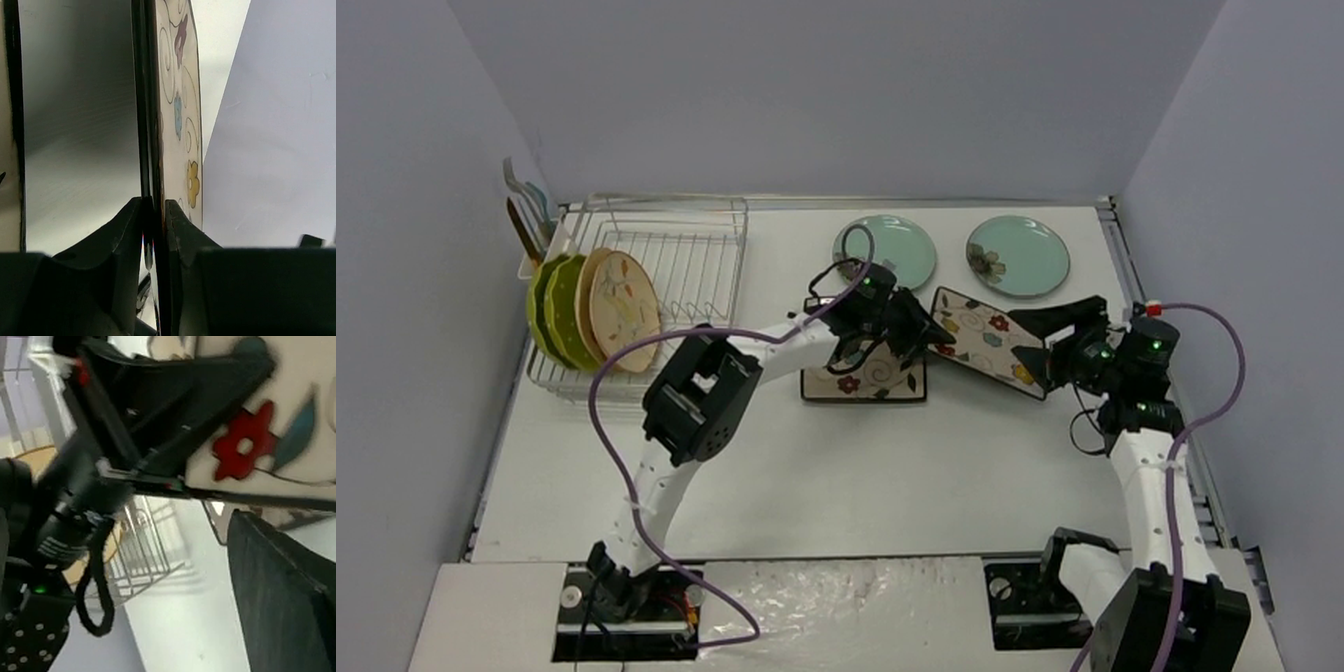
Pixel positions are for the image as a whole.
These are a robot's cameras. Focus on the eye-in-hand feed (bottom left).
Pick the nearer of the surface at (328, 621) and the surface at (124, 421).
The surface at (328, 621)
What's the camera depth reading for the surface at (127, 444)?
273 millimeters
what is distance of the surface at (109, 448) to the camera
280 millimeters
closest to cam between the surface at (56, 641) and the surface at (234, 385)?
The surface at (234, 385)
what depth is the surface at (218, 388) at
258 millimeters
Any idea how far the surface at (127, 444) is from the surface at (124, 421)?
14 millimeters
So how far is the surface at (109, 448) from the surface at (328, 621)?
212 millimeters
